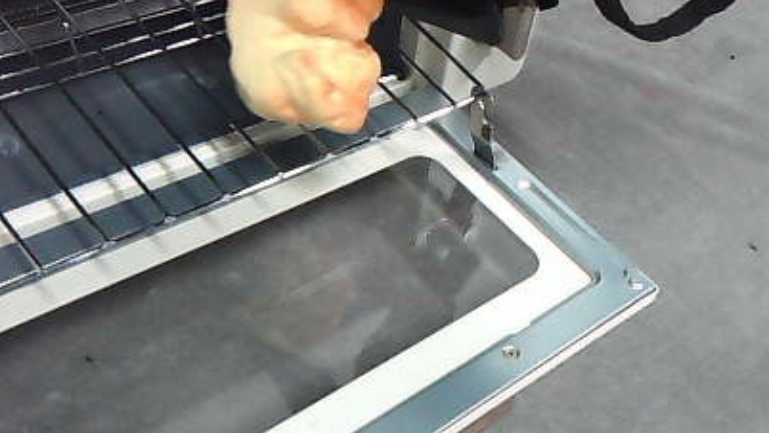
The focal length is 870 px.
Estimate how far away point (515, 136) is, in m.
0.51
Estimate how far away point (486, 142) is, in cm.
43.0
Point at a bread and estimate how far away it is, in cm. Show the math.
Location: (303, 16)
Endpoints: (226, 17), (375, 20)
Apparent span = sqrt((375 - 226)^2 + (20 - 17)^2) = 149 px
Actual span: about 4.9 cm
Depth = focal length * actual span / apparent span = 870 * 4.9 / 149 = 28.6 cm
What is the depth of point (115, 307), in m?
0.38
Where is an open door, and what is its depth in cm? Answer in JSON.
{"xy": [276, 363], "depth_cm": 38.1}
